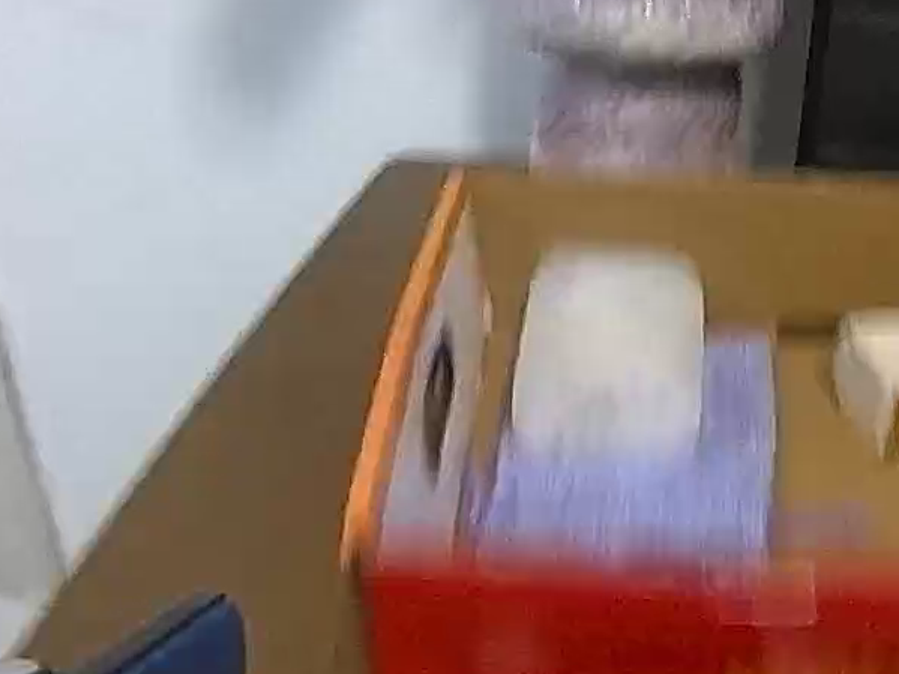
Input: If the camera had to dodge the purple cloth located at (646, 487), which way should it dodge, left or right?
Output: left
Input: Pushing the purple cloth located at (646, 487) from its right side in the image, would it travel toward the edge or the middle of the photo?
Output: the middle
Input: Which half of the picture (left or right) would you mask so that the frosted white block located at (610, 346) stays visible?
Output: left
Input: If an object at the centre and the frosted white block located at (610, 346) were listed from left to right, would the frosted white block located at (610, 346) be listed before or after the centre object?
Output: after
